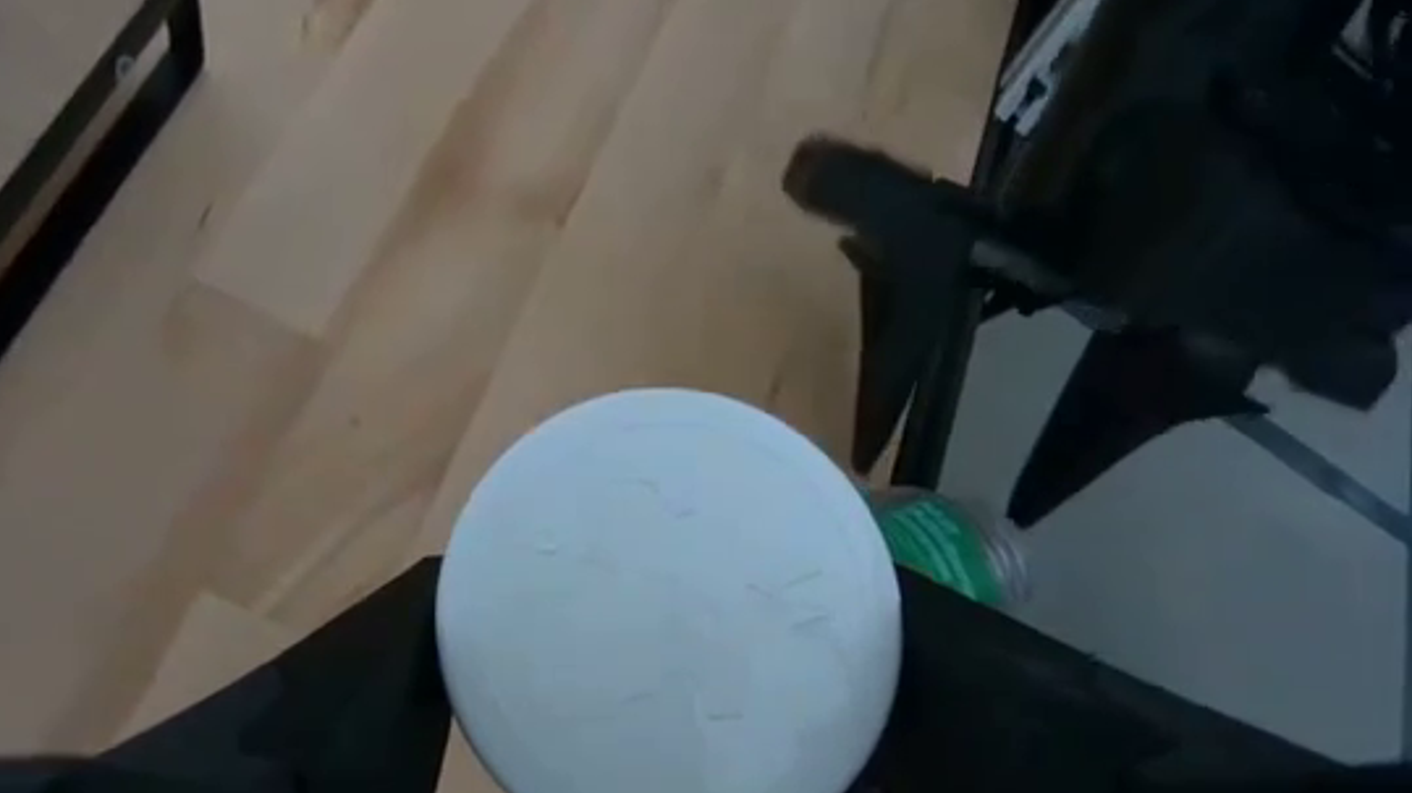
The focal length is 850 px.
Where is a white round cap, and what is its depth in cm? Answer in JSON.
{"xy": [671, 616], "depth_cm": 8.7}
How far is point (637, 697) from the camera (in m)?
0.085
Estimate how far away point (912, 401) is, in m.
0.332
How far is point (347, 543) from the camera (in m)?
0.246
